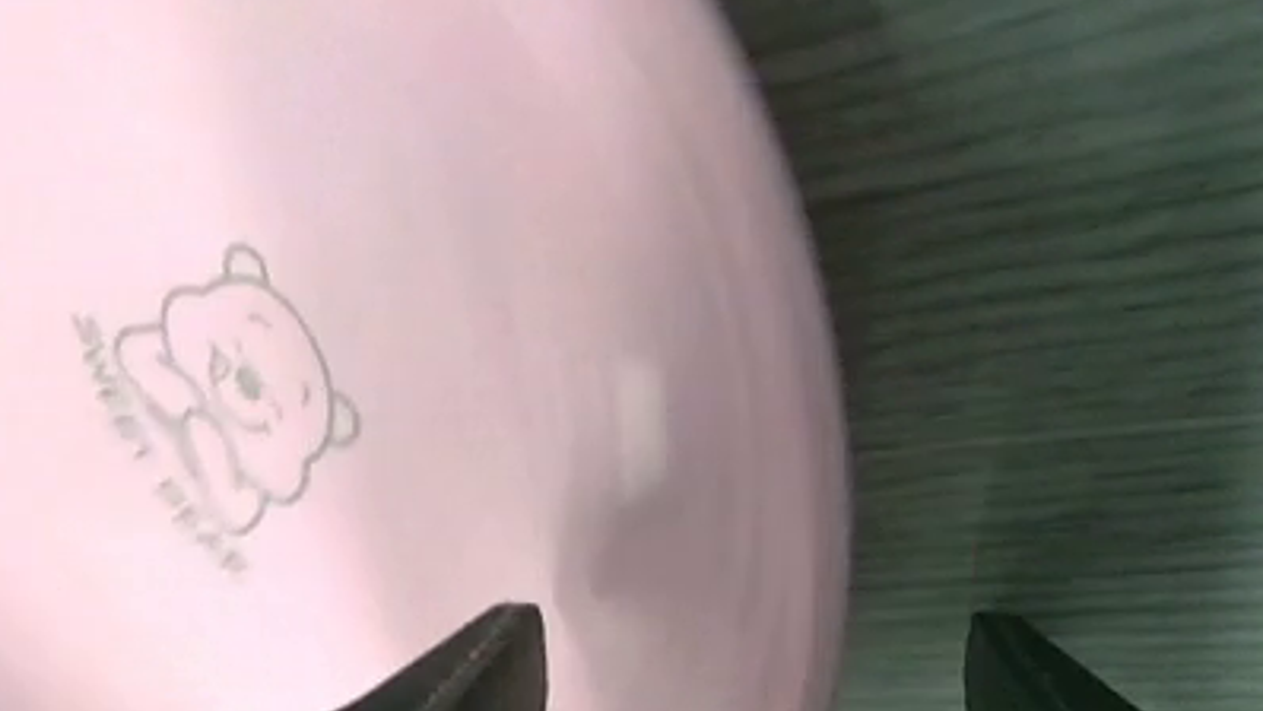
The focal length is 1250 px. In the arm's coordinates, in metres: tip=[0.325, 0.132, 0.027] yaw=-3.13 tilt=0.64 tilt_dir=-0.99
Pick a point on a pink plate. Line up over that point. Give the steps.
Pink plate: pixel (284, 274)
Going straight down, the gripper lands at: (754, 632)
Error right in the picture ≈ -0.066 m
Error up in the picture ≈ 0.040 m
Picture right, in the arm's axes = (cos(yaw), sin(yaw)) = (cos(-3.13), sin(-3.13)) = (-1.000, -0.012)
Picture up, in the arm's axes = (-sin(yaw), cos(yaw)) = (0.012, -1.000)
Move = error right × picture right + error up × picture up = -0.066 × (-1.000, -0.012) + 0.040 × (0.012, -1.000) = (0.066, -0.039) m
Goal = tip + move = (0.325, 0.132) + (0.066, -0.039) = (0.391, 0.093) m
Length of the move = √(0.066² + (-0.039)²) = 0.077 m
Already lined up (within 0.02 m)? 0.077 ≥ 0.02, so no
